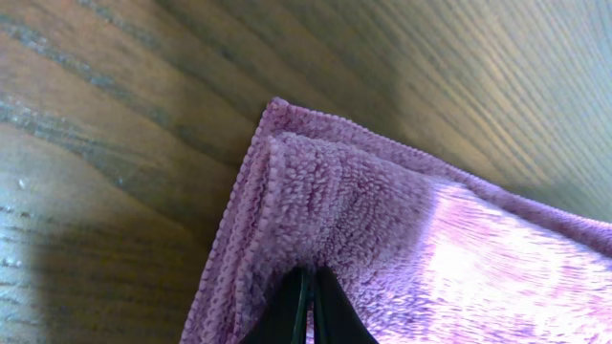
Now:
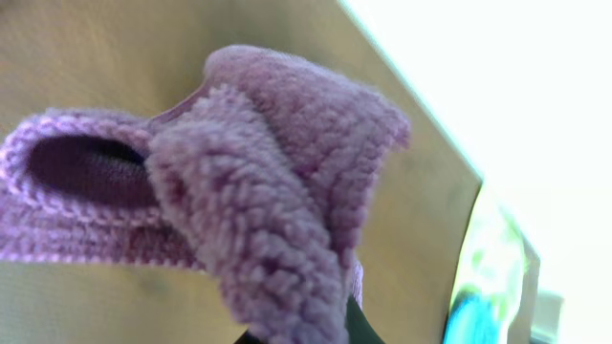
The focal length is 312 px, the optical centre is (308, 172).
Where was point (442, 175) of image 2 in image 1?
out of view
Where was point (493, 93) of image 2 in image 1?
out of view
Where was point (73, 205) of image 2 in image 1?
moved
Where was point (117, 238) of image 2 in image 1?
moved
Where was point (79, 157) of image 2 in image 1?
moved
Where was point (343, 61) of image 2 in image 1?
out of view
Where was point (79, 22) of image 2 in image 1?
out of view
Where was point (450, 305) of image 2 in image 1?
out of view
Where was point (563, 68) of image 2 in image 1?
out of view
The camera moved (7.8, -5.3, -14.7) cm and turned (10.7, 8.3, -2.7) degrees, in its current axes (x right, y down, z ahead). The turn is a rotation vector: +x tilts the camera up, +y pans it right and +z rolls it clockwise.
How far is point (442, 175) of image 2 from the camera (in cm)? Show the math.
Same point in image 1: out of view, so can't triangulate
Depth: about 49.1 cm
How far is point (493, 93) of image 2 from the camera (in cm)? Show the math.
Same point in image 1: out of view, so can't triangulate
Depth: about 41.7 cm
